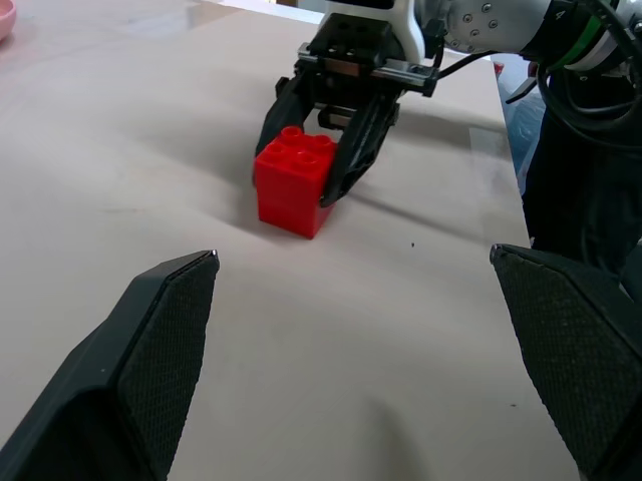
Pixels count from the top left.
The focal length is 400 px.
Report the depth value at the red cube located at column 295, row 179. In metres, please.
Roughly 0.178m

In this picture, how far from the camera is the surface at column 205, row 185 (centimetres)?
Roughly 22.2cm

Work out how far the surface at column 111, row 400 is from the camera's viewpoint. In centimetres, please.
Roughly 5.6cm

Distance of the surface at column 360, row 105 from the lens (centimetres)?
Roughly 21.6cm

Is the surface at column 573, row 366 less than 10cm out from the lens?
Yes

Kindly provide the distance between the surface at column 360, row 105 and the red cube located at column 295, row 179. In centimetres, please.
Roughly 6.9cm

